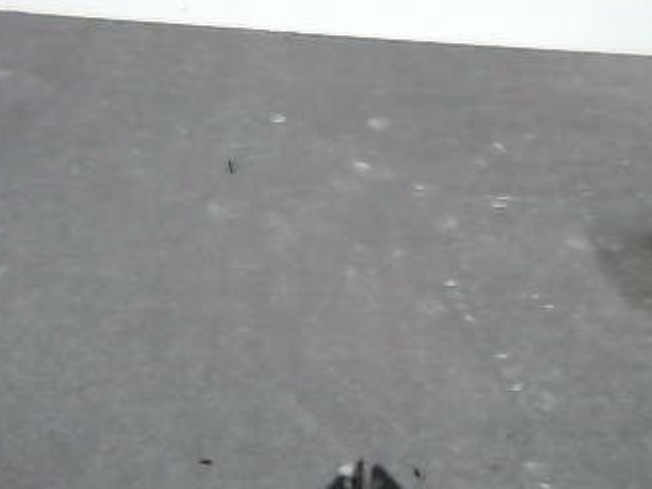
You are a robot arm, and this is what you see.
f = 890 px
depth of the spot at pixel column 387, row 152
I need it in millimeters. About 543 mm.
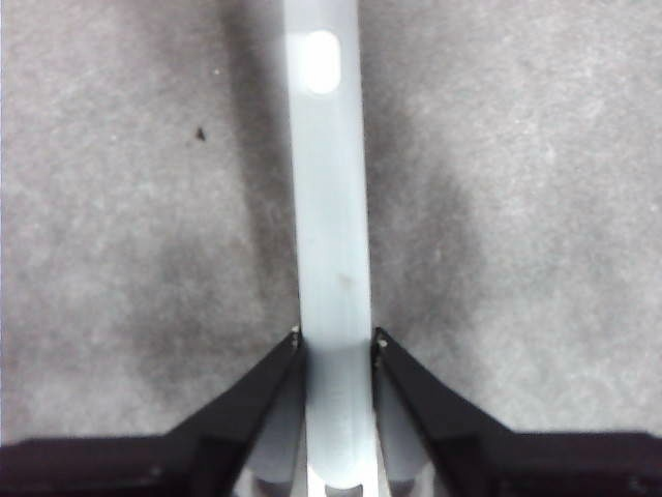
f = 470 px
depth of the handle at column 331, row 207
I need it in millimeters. About 111 mm.
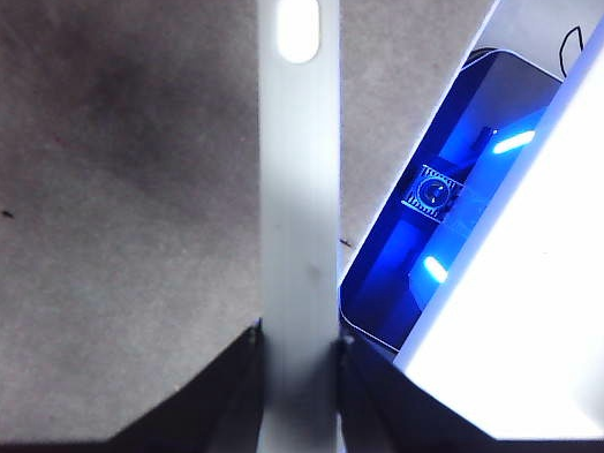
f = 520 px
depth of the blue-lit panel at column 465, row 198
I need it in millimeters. About 828 mm.
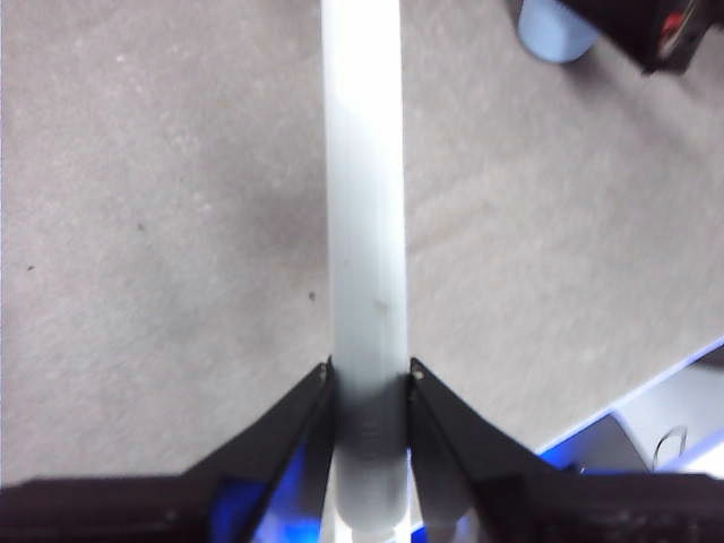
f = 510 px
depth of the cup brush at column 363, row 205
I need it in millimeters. About 112 mm.
